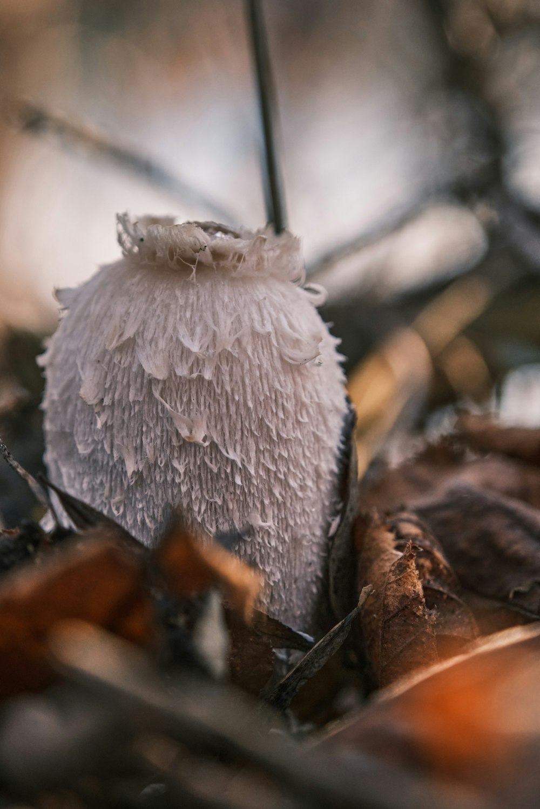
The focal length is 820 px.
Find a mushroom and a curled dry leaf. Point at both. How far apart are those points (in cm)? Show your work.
Mushroom: at (203, 399), depth ≈ 10.5 cm
Curled dry leaf: at (409, 598), depth ≈ 10.3 cm
Offset in the image plane ≈ 3.6 cm
Depth offset = 10.5 − 10.3 = 0.2 cm
Total distance = √(offset in the image plane² + depth offset²) = √(3.6² + 0.2²) = 3.6 cm
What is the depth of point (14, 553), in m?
0.091
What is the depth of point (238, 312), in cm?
10.7
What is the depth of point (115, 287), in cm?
11.1
